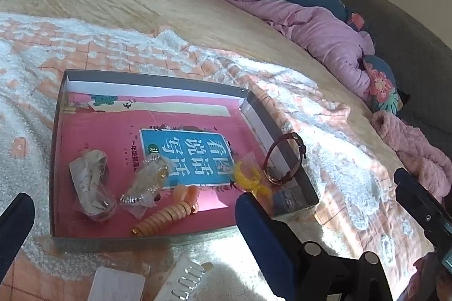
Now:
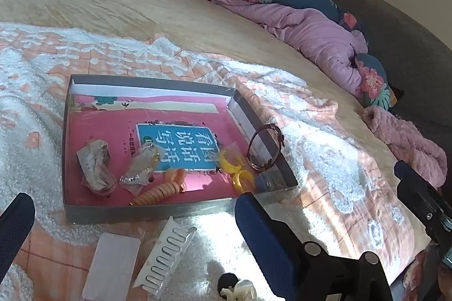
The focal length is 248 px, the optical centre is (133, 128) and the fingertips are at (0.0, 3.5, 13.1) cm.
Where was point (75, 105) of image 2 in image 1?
[69, 105]
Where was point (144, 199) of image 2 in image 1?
[149, 225]
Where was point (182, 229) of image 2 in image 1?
[196, 267]
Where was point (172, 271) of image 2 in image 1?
out of view
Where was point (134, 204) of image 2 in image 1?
[137, 233]
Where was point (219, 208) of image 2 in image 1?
[235, 231]
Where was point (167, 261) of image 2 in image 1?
out of view
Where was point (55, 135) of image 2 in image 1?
[44, 142]
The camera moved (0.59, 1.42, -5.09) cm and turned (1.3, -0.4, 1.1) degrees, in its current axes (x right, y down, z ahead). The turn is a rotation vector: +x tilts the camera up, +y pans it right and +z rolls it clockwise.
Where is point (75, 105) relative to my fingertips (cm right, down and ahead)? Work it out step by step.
In image 1: (69, 105)
Lens distortion: small
With the camera's turn undone = (69, 105) rotated by (-1.3, 0.4, -1.1) degrees = (71, 112)
Parallax in y = 112 − 105 = 7 px, too small to triangulate
Estimated depth ≈ 37.0 cm
Right of the camera ≈ -8.7 cm
Down from the camera ≈ -3.6 cm
Offset = (right, down, depth) − fingertips = (-8.7, -3.6, 37.0) − (0.0, 3.5, 13.1) = (-8.7, -7.1, 23.9) cm
Would the fingertips close on that exact spot? no
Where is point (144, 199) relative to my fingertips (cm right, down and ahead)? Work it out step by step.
In image 1: (149, 225)
Lens distortion: too large to triangulate
Estimated depth ≈ 25.3 cm
Right of the camera ≈ 1.2 cm
Down from the camera ≈ 7.5 cm
Offset = (right, down, depth) − fingertips = (1.2, 7.5, 25.3) − (0.0, 3.5, 13.1) = (1.2, 4.0, 12.2) cm
Would the fingertips close on that exact spot? no
